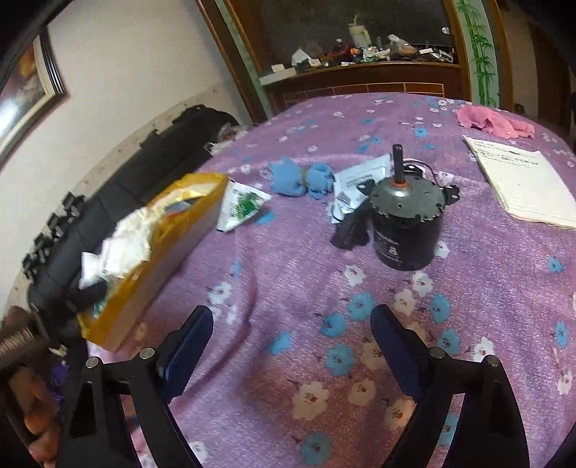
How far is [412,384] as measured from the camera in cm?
5.7

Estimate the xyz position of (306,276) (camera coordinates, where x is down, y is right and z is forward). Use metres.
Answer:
(0.027, 0.015, 0.184)

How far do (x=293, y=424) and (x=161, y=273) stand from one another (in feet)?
0.752

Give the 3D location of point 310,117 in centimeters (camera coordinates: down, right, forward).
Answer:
(-31.8, 5.6, 50.3)

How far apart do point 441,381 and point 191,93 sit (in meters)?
1.743

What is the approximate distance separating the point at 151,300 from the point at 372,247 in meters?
0.252

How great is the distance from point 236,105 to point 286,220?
1688mm

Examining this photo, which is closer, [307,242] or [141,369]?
[141,369]

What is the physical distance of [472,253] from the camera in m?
0.137

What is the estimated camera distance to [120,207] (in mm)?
918

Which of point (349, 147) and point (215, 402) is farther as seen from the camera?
point (349, 147)

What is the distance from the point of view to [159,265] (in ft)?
0.812

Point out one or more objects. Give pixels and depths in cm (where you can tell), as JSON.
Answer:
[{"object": "black motor", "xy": [407, 223], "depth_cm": 12.5}, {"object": "pink cloth", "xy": [493, 123]}, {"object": "purple flowered cloth", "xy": [288, 252], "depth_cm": 20.9}]

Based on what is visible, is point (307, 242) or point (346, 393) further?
point (307, 242)

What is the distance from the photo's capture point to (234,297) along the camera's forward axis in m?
0.192

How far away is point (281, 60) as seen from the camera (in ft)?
3.642

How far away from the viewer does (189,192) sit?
0.338 m

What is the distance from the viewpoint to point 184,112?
116.8 cm
